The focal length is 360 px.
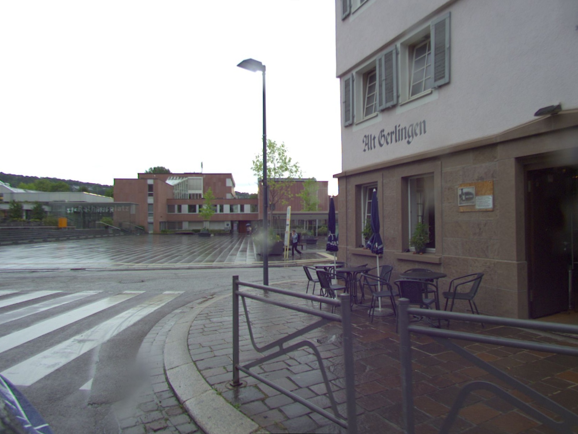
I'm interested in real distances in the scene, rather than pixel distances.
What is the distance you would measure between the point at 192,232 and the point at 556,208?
70304 millimetres

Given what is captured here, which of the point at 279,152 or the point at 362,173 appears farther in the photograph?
the point at 279,152

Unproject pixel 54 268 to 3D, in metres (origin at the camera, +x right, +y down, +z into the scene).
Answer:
(-10.38, 2.21, 16.18)

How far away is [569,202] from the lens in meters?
5.62

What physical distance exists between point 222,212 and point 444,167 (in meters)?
72.9

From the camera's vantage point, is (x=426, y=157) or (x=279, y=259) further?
(x=279, y=259)

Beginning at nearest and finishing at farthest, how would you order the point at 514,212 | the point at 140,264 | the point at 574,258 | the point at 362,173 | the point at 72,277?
the point at 514,212 < the point at 574,258 < the point at 362,173 < the point at 72,277 < the point at 140,264

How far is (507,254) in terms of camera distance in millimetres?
5119

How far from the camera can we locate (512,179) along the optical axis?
507 centimetres

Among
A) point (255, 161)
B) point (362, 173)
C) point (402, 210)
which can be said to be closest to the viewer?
point (402, 210)

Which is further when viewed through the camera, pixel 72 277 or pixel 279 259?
pixel 279 259

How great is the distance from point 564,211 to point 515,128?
1.65 m

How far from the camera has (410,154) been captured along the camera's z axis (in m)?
6.91

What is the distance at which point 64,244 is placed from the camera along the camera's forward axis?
34.6 m

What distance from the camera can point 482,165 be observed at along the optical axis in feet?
18.0

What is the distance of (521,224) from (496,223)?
1.20 ft

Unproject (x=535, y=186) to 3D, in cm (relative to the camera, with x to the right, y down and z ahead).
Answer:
(355, -42, 512)

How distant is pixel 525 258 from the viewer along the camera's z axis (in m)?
5.00

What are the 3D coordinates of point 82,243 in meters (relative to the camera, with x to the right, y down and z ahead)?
(-21.43, 2.66, 38.04)

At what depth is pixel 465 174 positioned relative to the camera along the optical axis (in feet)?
19.1

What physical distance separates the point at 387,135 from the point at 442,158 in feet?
5.07

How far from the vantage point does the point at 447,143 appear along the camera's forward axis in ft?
20.2

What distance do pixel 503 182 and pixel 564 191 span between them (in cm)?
110
